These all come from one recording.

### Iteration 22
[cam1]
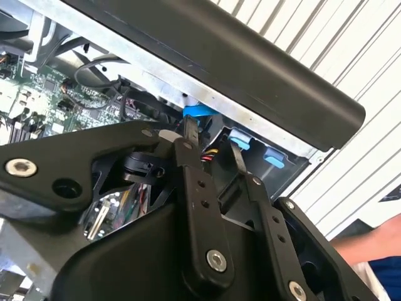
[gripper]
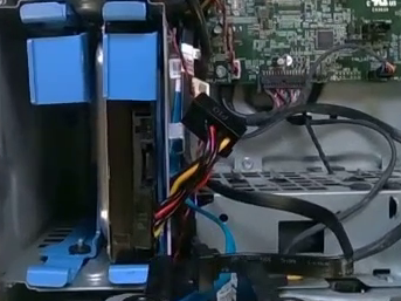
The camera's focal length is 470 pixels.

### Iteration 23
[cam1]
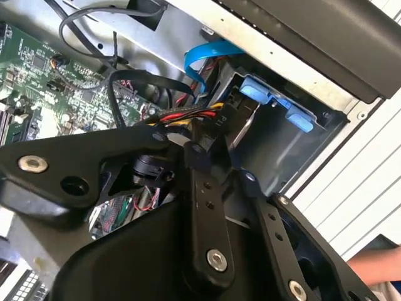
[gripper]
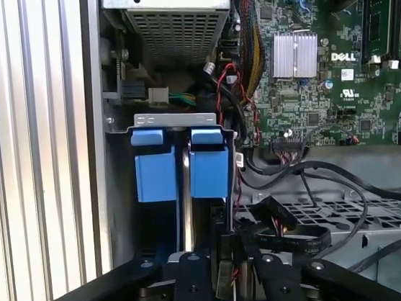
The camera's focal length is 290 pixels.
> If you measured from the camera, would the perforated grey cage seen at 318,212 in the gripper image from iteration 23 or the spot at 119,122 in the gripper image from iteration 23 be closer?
The spot at 119,122 in the gripper image from iteration 23.
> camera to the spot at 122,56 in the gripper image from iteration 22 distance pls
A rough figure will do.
180 millimetres.
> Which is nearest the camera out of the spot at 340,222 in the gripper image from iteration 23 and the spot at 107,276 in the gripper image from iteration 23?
The spot at 107,276 in the gripper image from iteration 23.
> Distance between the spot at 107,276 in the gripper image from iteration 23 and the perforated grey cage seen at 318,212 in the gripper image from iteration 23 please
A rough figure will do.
236 millimetres.
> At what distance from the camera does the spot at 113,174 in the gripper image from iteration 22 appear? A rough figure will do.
191 millimetres.
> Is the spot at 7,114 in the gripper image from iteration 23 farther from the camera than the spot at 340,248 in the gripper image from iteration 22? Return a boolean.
True
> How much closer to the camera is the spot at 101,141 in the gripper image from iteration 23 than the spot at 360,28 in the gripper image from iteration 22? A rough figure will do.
181 millimetres.
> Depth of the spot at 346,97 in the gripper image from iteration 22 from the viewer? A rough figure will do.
337 millimetres.
